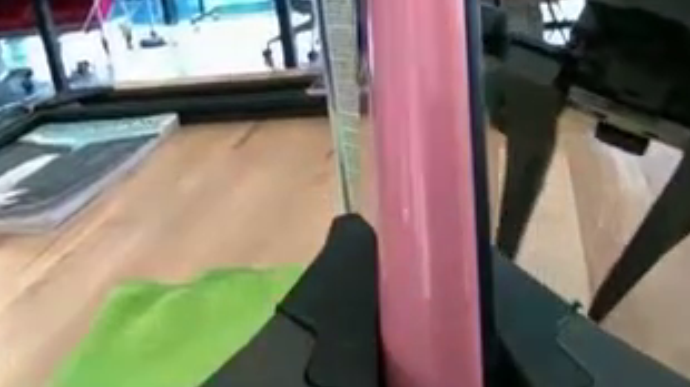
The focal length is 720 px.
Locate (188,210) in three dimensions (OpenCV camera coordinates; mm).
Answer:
(-108, 11, 501)

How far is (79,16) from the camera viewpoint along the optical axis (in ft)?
13.88

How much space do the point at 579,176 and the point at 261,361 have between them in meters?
0.43

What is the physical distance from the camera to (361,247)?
9.4 cm

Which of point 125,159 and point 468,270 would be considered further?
point 125,159

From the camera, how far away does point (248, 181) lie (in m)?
0.53

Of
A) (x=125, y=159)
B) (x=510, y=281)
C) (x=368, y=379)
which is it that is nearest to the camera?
(x=368, y=379)

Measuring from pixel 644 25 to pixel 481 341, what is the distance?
21.2cm

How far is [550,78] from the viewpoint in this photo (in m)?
0.27

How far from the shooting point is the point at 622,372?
0.211ft

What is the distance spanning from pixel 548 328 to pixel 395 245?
0.057 ft

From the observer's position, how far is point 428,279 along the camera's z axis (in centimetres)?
6.9

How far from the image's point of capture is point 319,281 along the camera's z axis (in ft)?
0.28

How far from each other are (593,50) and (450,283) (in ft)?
0.74

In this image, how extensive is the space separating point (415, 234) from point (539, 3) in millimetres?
2061

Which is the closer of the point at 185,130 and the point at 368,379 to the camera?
the point at 368,379

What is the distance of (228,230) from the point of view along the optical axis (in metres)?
0.46

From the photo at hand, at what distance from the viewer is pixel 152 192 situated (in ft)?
1.77

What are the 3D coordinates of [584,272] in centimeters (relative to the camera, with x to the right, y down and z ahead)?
(12.0, 3.9, 36.5)

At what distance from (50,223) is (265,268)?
0.626 ft

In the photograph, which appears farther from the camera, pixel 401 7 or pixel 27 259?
pixel 27 259

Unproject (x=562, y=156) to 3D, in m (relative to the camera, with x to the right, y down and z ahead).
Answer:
(0.150, -0.026, 0.497)

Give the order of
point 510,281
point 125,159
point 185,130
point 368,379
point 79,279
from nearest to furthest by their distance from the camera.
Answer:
point 368,379 → point 510,281 → point 79,279 → point 125,159 → point 185,130
